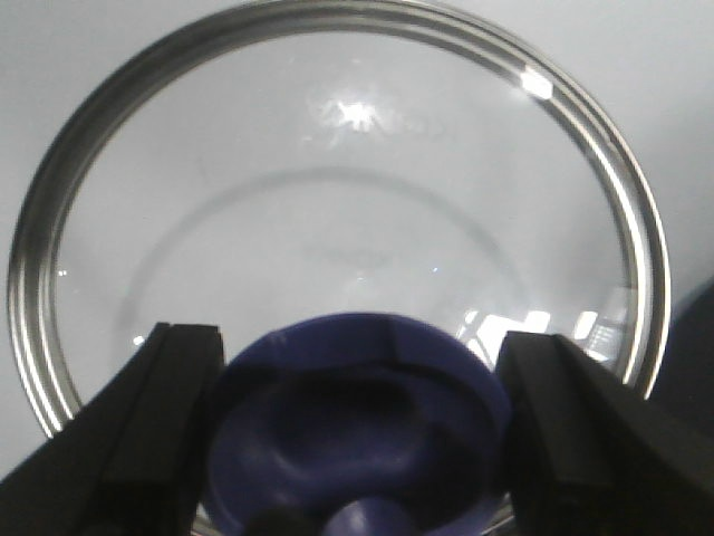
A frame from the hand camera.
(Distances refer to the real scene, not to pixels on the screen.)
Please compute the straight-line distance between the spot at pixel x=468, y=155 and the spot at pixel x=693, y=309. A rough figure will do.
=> roughly 0.11 metres
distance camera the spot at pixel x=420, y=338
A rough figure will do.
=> roughly 0.09 metres
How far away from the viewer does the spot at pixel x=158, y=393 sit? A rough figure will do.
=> roughly 0.09 metres
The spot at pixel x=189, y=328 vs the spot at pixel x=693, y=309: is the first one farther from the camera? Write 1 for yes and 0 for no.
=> 0
